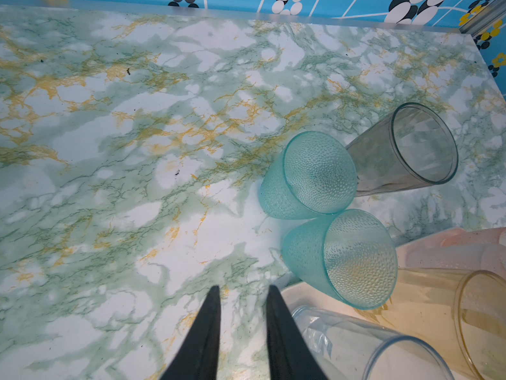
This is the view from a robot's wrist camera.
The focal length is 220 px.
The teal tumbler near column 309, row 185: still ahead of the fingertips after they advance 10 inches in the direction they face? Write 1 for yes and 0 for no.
0
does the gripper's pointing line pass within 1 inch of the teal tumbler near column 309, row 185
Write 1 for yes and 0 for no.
0
